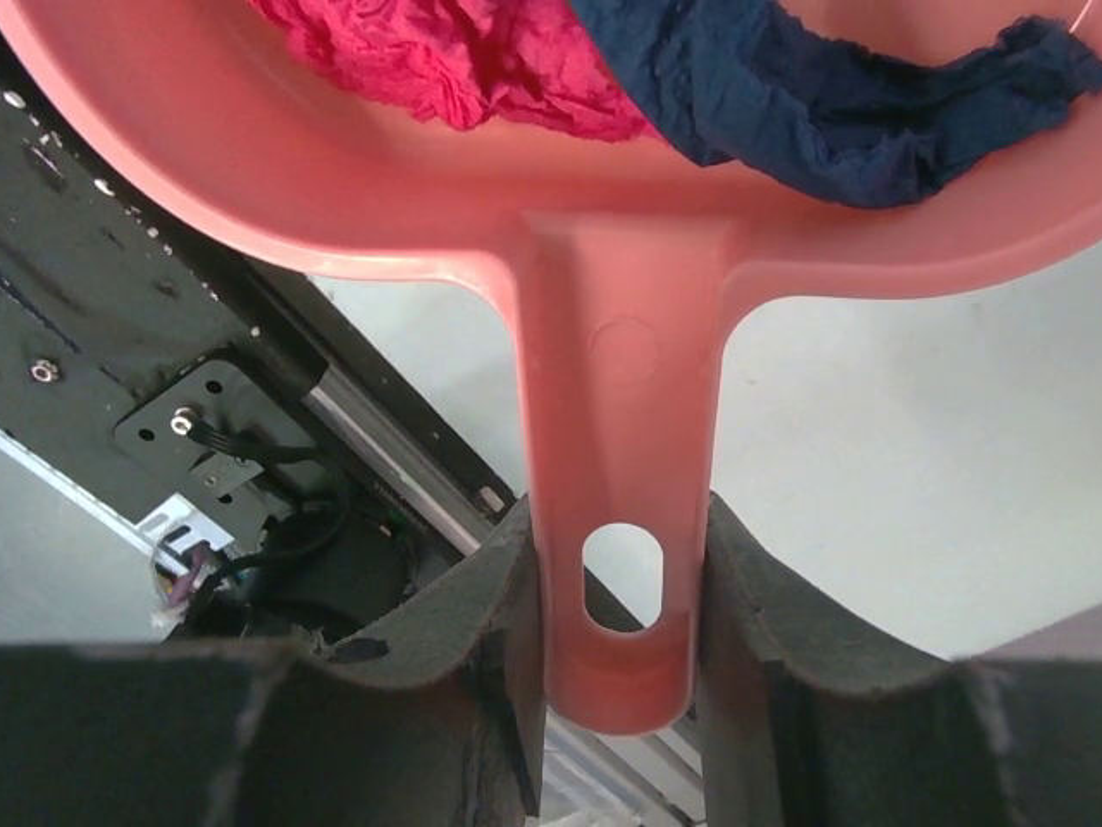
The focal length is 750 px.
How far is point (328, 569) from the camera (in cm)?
29.1
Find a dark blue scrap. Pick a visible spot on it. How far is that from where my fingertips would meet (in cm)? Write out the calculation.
Where the fingertips would meet: at (625, 498), depth ≈ 14.9 cm
Dark blue scrap: at (861, 124), depth ≈ 9.7 cm
Ahead = object depth − fingertip depth = 9.7 − 14.9 = -5.2 cm
Right of the fingertips ≈ 3.2 cm
Down from the fingertips ≈ -5.5 cm
Total distance = √(ahead² + right² + down²) = √((-5.2)² + 3.2² + (-5.5)²) = 8.2 cm
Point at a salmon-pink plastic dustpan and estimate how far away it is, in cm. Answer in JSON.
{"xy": [624, 248], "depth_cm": 9.2}
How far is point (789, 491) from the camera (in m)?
0.344
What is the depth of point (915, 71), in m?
0.099
